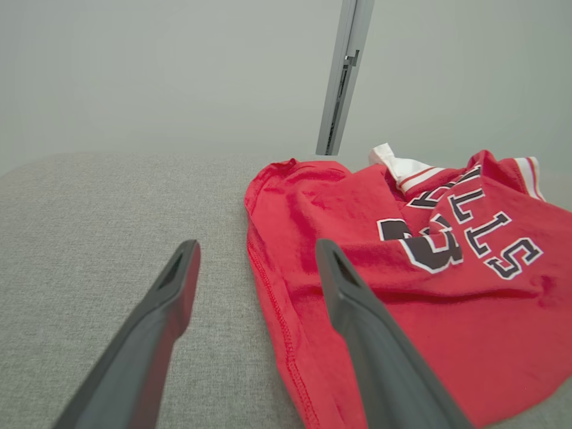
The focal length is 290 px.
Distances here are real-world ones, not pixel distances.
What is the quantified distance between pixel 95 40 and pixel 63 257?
2.111 feet

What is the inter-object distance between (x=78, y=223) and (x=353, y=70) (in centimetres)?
71.2

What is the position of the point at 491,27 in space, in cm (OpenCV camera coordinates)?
(49.4, -45.2, 73.1)

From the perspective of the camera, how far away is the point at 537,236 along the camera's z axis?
0.873 ft

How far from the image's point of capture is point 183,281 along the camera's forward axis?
8.2 cm

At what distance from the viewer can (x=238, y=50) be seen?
0.687 metres

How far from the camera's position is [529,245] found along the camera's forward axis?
263 mm

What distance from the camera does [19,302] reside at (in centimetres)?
18.6

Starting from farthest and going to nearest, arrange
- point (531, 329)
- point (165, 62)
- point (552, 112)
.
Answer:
point (552, 112) > point (165, 62) > point (531, 329)

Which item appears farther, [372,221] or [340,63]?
[340,63]

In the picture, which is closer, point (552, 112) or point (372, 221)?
point (372, 221)

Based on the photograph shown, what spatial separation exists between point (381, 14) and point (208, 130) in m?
0.492

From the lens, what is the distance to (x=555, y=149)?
37.25 inches

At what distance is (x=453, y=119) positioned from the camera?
0.850 metres

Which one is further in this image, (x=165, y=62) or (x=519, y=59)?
(x=519, y=59)

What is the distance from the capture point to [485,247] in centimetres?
26.3

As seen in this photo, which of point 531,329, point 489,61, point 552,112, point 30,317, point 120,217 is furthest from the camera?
point 552,112

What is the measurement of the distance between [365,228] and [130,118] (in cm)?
71.8

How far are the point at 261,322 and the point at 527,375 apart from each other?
0.557 feet

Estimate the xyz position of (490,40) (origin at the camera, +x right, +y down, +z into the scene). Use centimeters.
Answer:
(50.1, -42.9, 74.7)

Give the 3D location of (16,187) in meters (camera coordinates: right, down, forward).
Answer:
(-0.331, -0.034, 0.328)

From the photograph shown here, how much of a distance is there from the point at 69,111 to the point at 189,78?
12.82 inches

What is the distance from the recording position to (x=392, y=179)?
33.4cm
